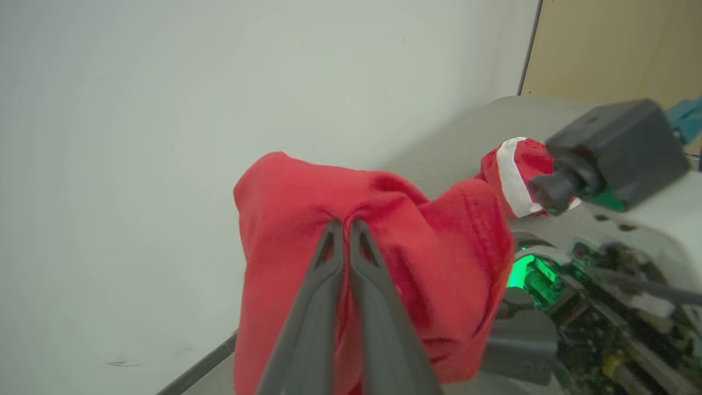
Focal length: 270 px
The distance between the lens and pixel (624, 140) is 8.3 cm.
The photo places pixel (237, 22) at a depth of 40.5 cm.
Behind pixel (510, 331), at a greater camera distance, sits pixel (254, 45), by 32.6 cm.
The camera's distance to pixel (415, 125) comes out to 88.7 cm.
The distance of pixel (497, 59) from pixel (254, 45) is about 118.3 cm.
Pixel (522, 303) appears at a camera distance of 11.9 cm.
